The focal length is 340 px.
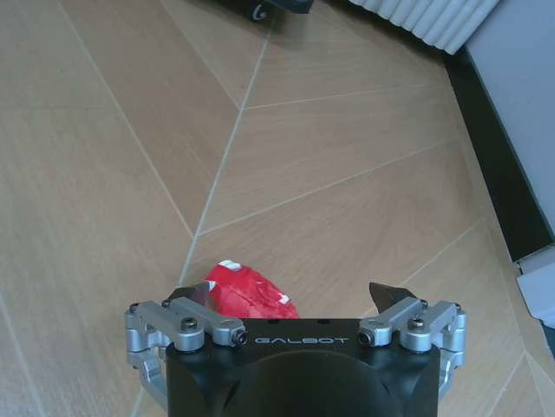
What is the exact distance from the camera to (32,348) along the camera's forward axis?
0.226m

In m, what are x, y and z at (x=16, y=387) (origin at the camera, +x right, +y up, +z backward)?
(-0.163, -0.112, -0.214)

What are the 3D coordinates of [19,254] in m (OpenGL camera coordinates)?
(-0.190, -0.033, -0.252)

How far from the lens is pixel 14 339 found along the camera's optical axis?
0.225 meters

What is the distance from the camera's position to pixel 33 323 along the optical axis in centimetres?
23.4

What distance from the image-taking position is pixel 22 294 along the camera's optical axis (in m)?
0.240

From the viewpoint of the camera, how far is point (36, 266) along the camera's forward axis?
0.253 meters

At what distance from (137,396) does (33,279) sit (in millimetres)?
114

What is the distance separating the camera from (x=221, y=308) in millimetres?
260

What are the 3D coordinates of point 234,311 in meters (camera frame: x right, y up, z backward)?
(-0.030, -0.077, -0.260)

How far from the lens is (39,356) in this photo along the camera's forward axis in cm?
22.6

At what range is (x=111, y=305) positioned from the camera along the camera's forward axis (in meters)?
0.260

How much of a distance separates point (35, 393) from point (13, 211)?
13.8cm

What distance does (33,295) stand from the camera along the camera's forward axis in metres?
0.242
